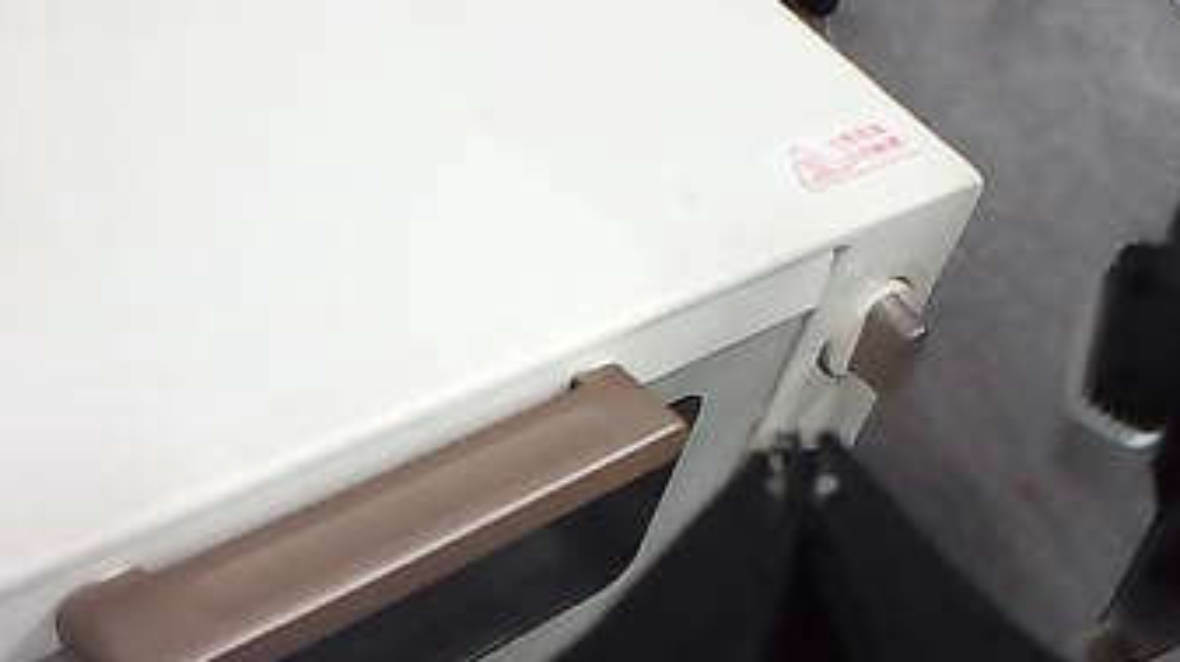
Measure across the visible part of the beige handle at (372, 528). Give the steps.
Physical size ≈ 2.4 cm
Edges: (355, 487), (401, 597)
Size in the image = √((401 - 355)² + (597 - 487)²) = 119 px
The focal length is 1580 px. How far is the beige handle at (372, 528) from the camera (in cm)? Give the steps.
Distance from the camera = focal length × physical size / size in the image = 1580 × 2.4 / 119 = 31.9 cm
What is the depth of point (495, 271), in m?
0.38
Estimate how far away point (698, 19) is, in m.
0.49
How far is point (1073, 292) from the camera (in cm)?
79.1
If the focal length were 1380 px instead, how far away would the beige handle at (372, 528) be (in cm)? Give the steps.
Distance from the camera = focal length × physical size / size in the image = 1380 × 2.4 / 119 = 27.8 cm
